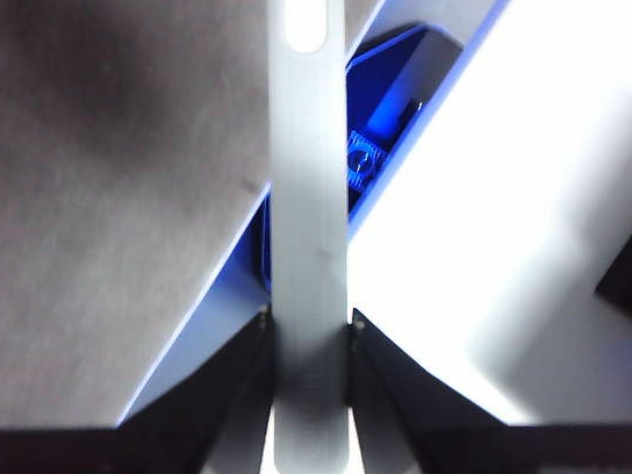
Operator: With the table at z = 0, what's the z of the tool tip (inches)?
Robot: 4.9 in
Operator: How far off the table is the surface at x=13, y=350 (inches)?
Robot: 0.0 in
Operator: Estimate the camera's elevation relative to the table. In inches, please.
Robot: 9.9 in
